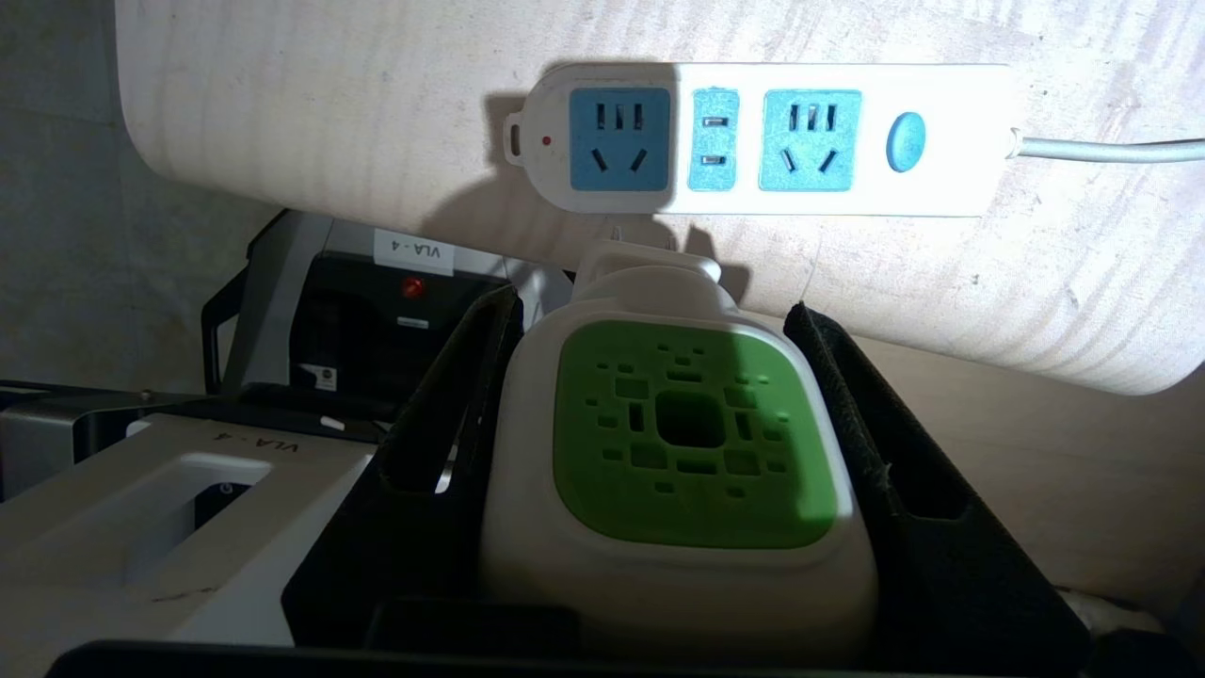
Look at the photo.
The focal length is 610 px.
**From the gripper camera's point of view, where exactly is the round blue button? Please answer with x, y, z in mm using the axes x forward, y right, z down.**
[203, 101, -67]

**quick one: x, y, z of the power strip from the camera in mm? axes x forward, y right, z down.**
[203, 11, -67]

